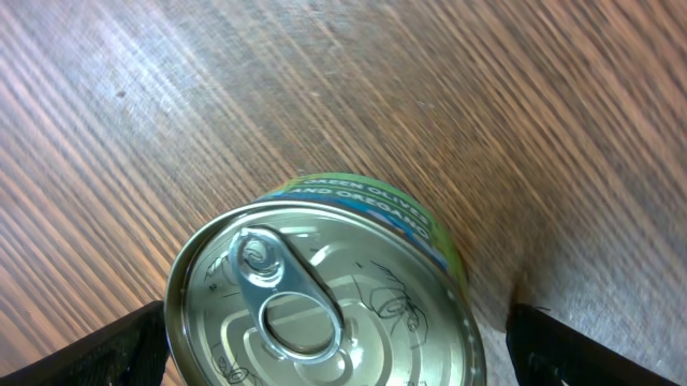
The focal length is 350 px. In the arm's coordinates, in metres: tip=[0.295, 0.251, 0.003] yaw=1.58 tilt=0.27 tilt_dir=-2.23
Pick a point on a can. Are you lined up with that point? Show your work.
Can: pixel (316, 299)
Going straight down, the gripper lands at: (339, 319)
Offset right in the picture ≈ -0.002 m
Offset up in the picture ≈ 0.016 m
Picture right, in the arm's axes = (cos(yaw), sin(yaw)) = (cos(1.58), sin(1.58)) = (-0.009, 1.000)
Picture up, in the arm's axes = (-sin(yaw), cos(yaw)) = (-1.000, -0.009)
Move = offset right × picture right + offset up × picture up = -0.002 × (-0.009, 1.000) + 0.016 × (-1.000, -0.009) = (-0.016, -0.002) m
Goal = tip + move = (0.295, 0.251) + (-0.016, -0.002) = (0.279, 0.249) m
Length of the move = √((-0.016)² + (-0.002)²) = 0.016 m
Lined up (within 0.02 m)? 0.016 < 0.02, so yes
